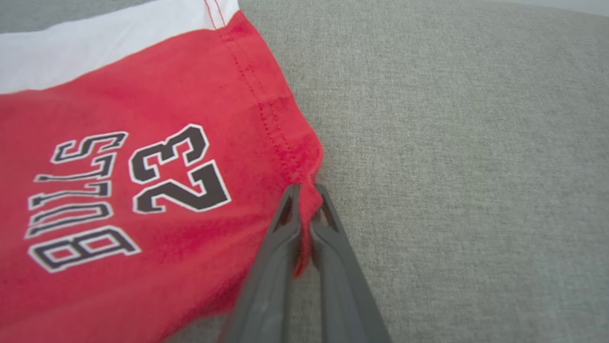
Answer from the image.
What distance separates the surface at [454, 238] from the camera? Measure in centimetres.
9.8 cm
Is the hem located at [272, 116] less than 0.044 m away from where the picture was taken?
No
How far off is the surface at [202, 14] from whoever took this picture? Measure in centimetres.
12.6 cm
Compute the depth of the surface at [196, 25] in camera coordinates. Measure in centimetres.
12.4 cm
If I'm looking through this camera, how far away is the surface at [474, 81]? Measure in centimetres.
13.3 cm
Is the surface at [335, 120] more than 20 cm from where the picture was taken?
No
